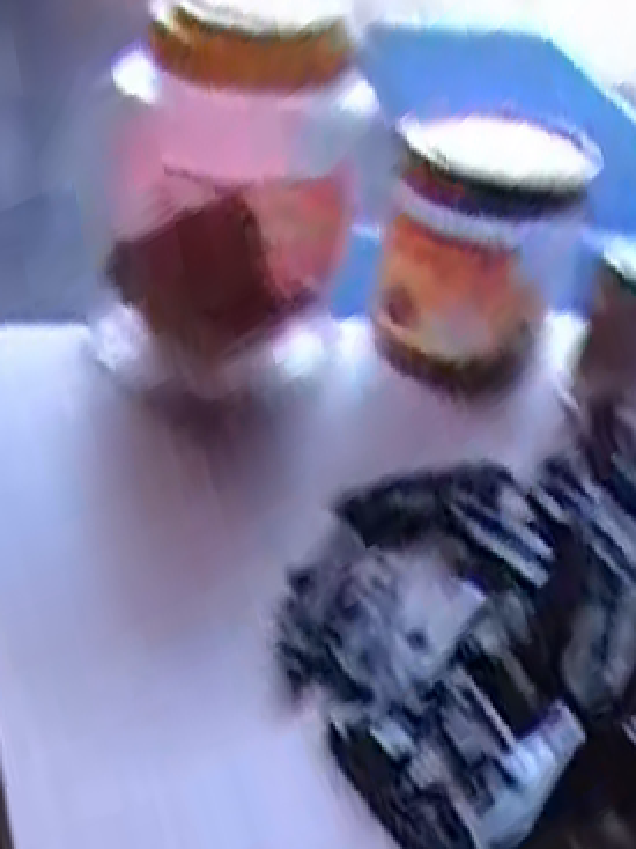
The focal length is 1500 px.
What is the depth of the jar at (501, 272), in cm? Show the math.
Endpoints: (483, 114), (483, 394)
Real span ≈ 13.4 cm
Span in pixels = 394 − 114 = 280 px
Depth = focal length × real span ÷ span in pixels = 1500 × 13.4 ÷ 280 = 71.8 cm
